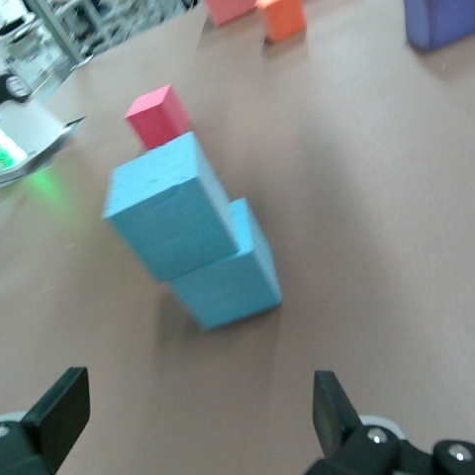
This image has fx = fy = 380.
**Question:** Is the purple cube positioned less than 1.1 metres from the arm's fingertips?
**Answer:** Yes

